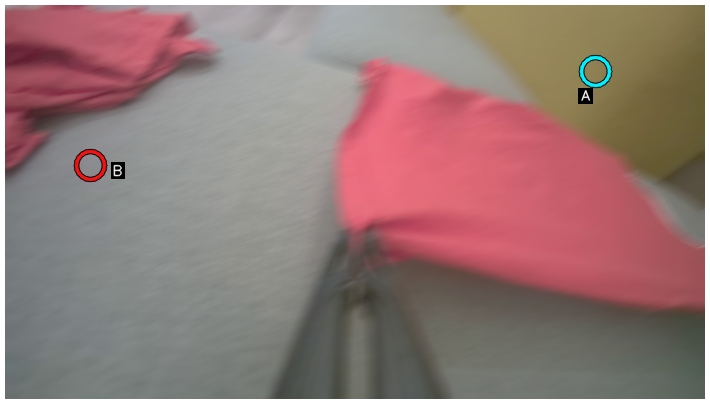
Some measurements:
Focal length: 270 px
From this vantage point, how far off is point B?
The depth is 146 millimetres.
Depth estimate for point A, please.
Somewhere near 557 millimetres.
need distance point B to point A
I'd say 843 millimetres.
